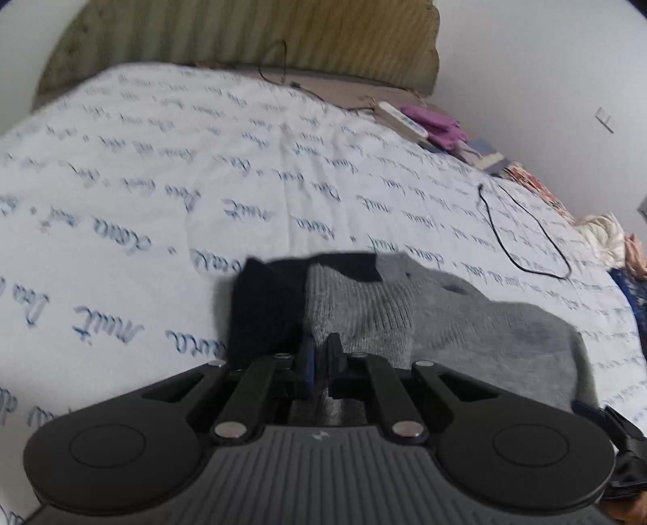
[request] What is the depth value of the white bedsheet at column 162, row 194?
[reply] 22.4 cm.
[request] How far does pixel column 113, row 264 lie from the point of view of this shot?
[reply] Looks like 16.4 cm.
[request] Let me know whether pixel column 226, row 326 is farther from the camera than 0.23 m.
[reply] no
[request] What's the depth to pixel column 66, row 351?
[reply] The camera is 11.7 cm from pixel column 66, row 351.
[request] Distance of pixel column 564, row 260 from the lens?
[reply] It's 51.1 cm away.
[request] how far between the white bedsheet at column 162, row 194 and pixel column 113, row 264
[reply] Around 8.5 cm, point to point.
